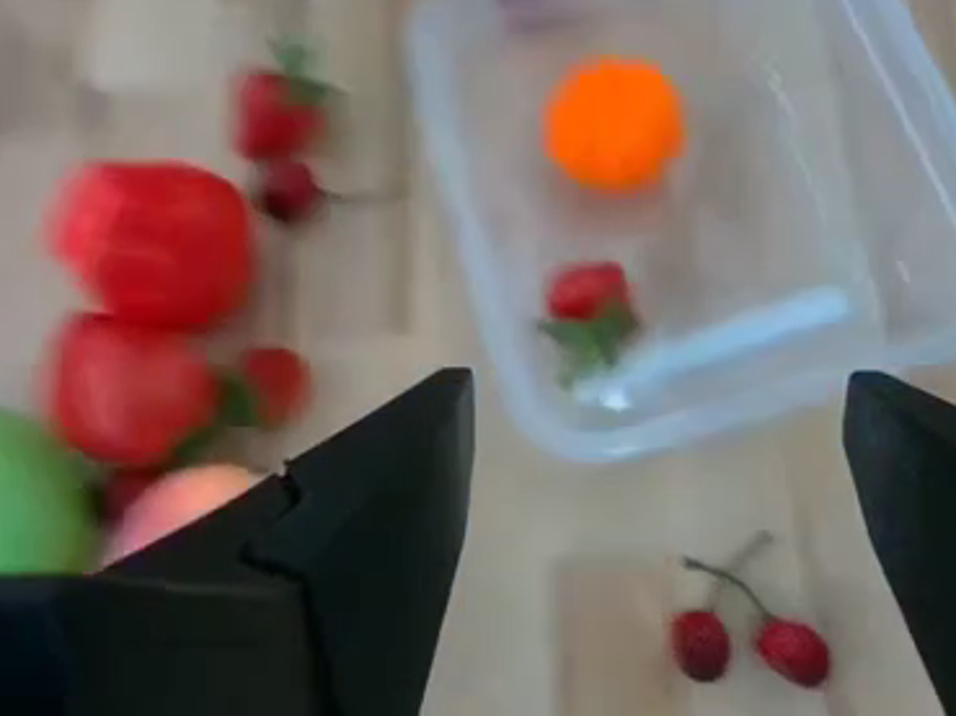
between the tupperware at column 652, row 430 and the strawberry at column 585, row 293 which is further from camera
strawberry

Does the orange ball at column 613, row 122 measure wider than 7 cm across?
nope

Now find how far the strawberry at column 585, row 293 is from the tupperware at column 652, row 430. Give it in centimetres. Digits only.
6.5

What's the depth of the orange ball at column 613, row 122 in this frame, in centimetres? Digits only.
29.8

